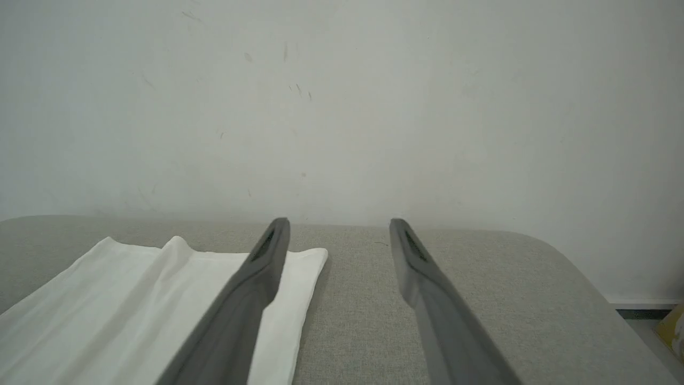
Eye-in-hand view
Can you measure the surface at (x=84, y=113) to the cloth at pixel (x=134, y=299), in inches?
18.5 in
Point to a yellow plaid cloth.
I don't see a yellow plaid cloth.
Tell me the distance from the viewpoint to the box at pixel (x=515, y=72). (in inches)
I'd need a view that shows the box, and this one doesn't.
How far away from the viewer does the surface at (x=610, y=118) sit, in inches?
17.1 in
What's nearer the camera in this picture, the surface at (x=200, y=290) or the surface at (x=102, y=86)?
The surface at (x=200, y=290)
